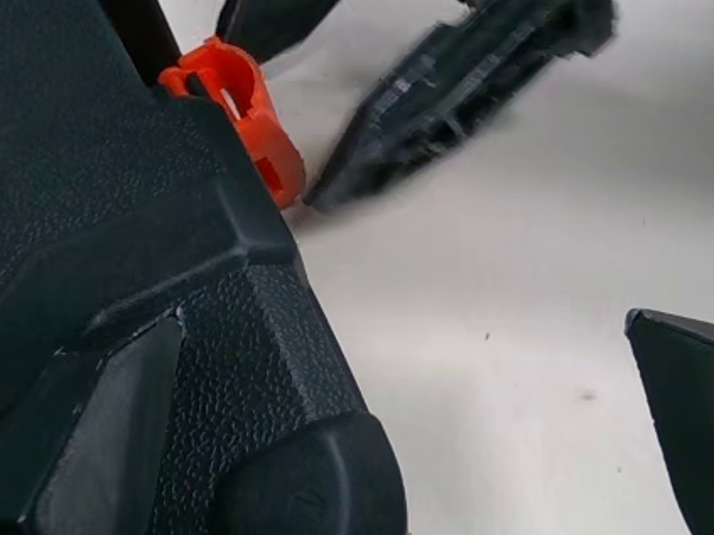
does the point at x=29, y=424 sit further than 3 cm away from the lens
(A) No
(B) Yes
(B) Yes

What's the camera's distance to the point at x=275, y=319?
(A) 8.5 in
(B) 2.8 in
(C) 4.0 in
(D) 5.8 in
(C) 4.0 in

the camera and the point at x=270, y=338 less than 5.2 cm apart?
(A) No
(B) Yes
(A) No

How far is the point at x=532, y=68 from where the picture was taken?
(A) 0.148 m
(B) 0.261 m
(A) 0.148 m

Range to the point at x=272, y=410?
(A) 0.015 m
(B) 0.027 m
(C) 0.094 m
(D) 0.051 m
(C) 0.094 m

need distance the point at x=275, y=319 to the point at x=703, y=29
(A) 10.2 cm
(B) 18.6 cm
(B) 18.6 cm

